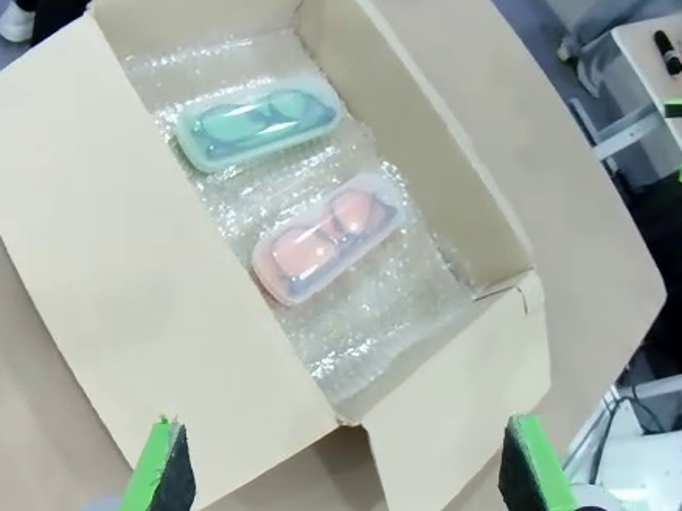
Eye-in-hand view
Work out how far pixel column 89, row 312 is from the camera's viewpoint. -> approximately 13.0 in
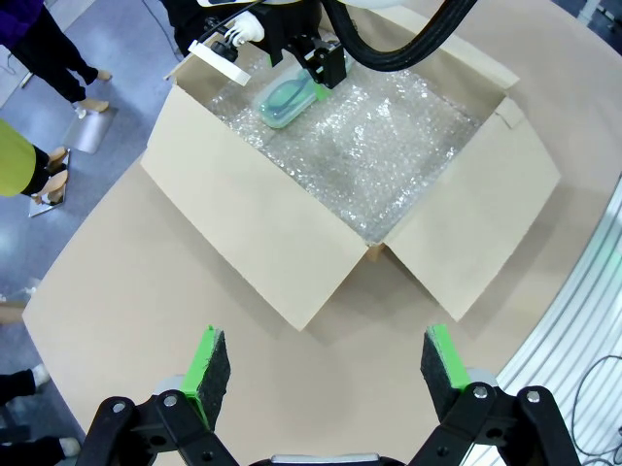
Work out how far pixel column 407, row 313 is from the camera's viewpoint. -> approximately 16.1 in
